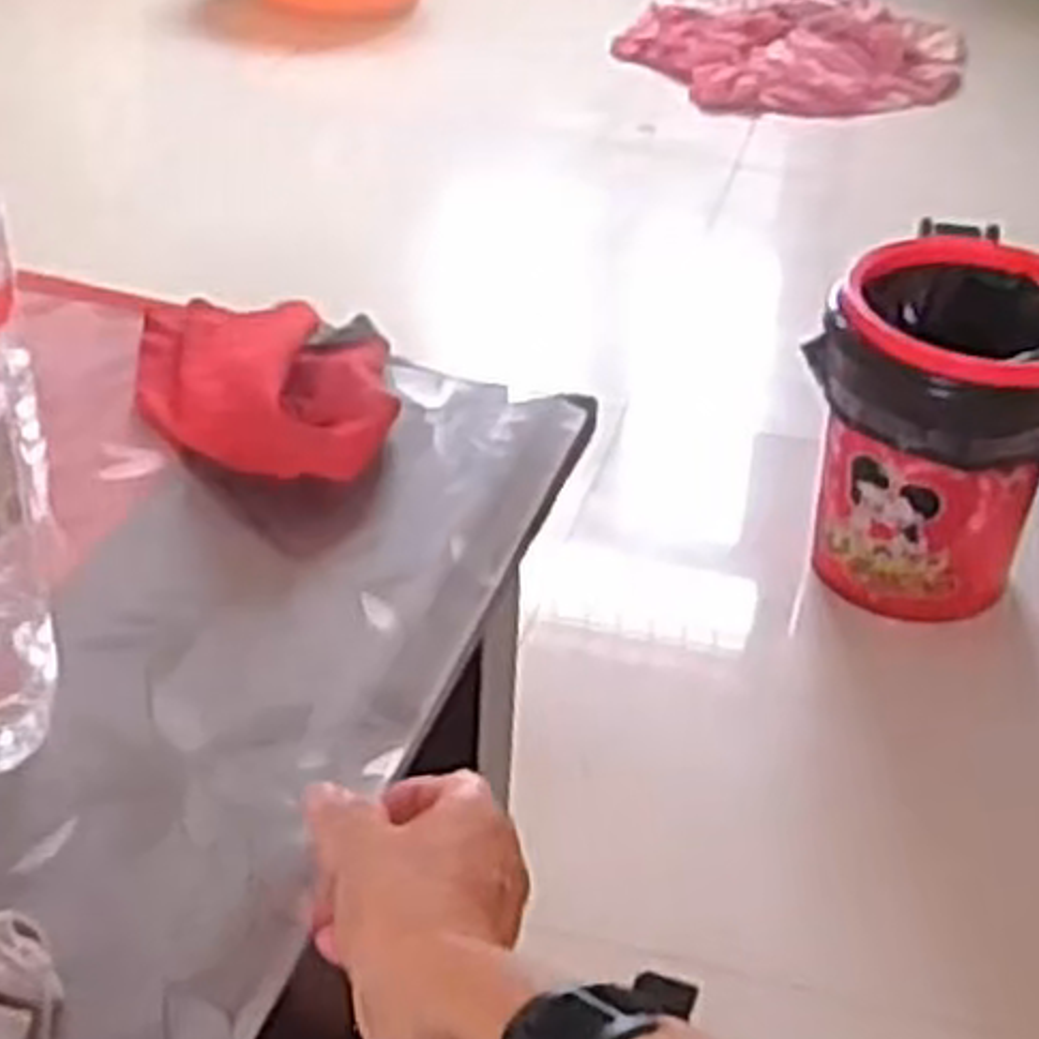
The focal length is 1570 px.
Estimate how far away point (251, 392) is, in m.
0.832
